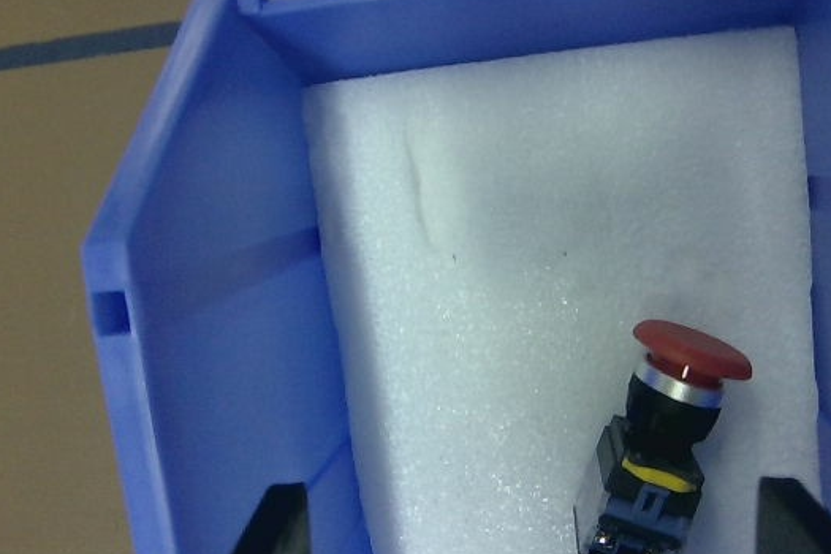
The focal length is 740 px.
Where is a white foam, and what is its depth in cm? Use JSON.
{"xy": [519, 208], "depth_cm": 27.0}
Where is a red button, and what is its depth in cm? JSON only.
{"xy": [684, 352], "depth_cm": 23.0}
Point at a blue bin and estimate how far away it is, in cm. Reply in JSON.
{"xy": [214, 326], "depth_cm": 20.7}
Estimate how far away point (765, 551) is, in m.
0.135
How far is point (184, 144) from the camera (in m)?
0.195
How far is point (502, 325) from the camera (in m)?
0.278
